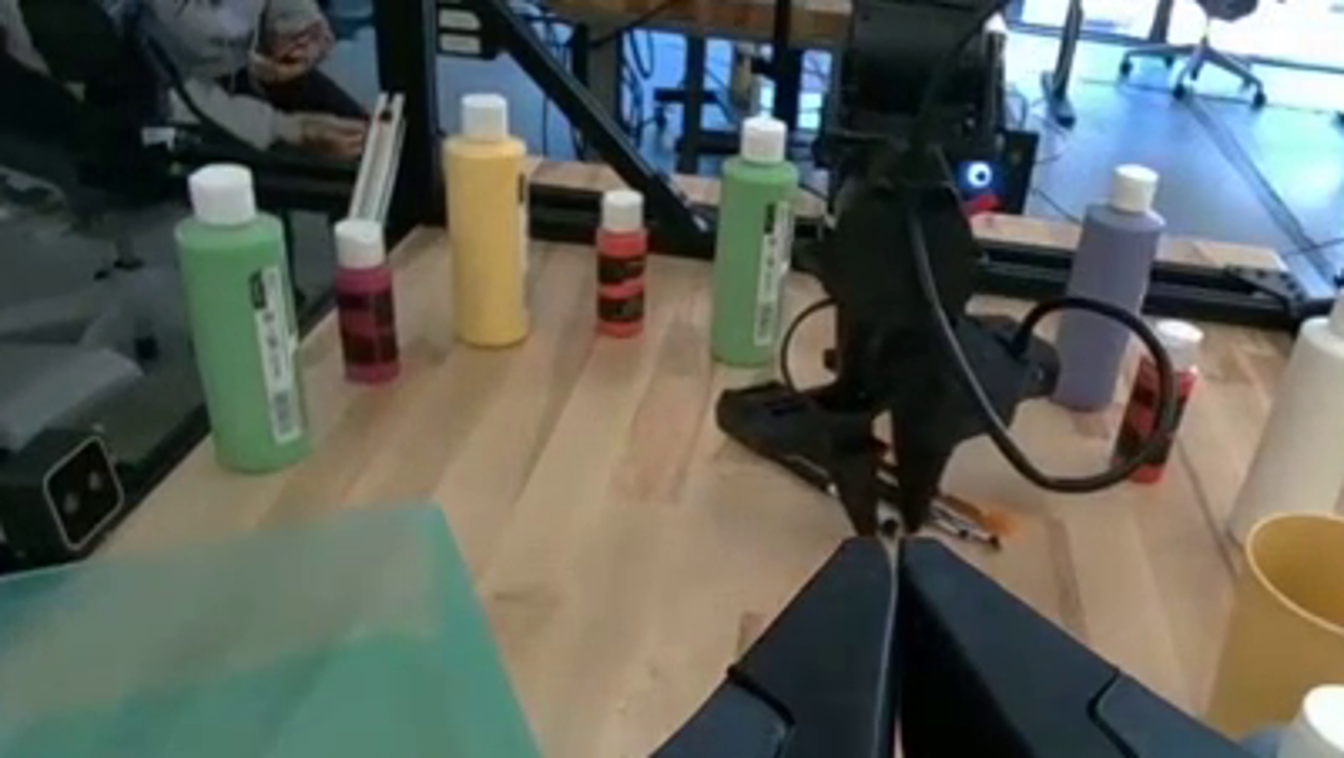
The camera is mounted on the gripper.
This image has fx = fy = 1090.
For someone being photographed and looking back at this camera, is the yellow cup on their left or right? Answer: Left
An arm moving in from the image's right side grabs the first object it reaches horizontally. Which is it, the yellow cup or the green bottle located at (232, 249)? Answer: The yellow cup
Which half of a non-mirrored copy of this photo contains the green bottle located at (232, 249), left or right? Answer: Left
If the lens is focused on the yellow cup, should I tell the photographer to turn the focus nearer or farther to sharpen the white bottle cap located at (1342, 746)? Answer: Nearer
